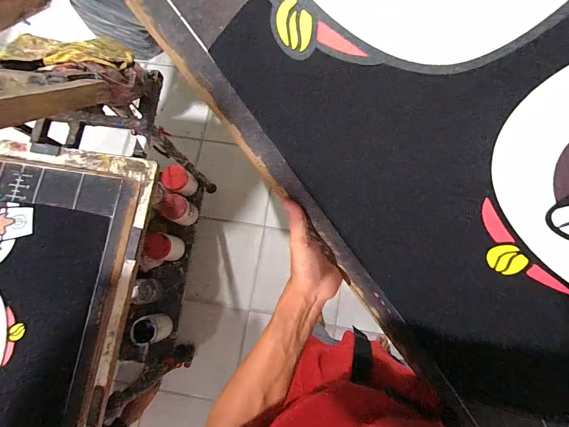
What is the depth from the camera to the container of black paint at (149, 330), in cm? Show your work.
Edge pixels: (129, 335), (173, 322)
Real size parallel to the image plane ≈ 17.5 cm
Apparent size = √((173 − 129)² + (335 − 322)²) = 46 px
Focal length ≈ 300 px
Depth = focal length × real size ÷ apparent size = 300 × 17.5 ÷ 46 = 114.1 cm
